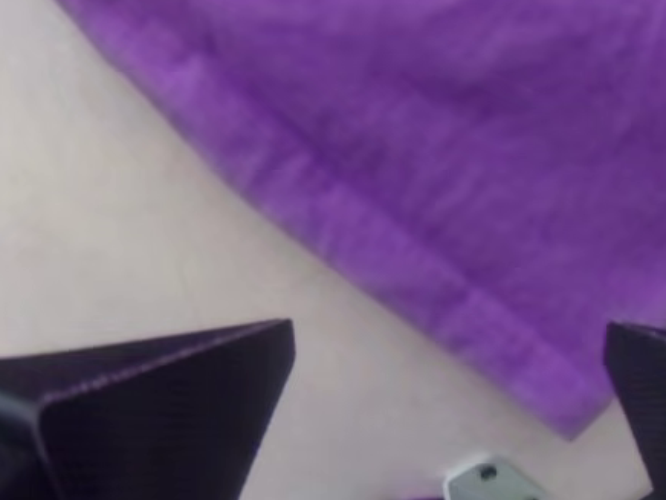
How far is the shirt seen at x=546, y=367 from where the picture was taken? (in centimetres)
16.8
Please verify whether the lens is less than 29 centimetres from the point at x=527, y=201. Reply YES or NO.
YES
Give me the depth of the point at x=614, y=194. (in centimetres)
14.3
How far back from the lens is the point at x=442, y=201? (in centimetres)
14.5
From the camera, how far is the point at x=402, y=153? (in centimetres)
13.8
what depth is the point at x=558, y=164 at
(in centimetres)
13.9
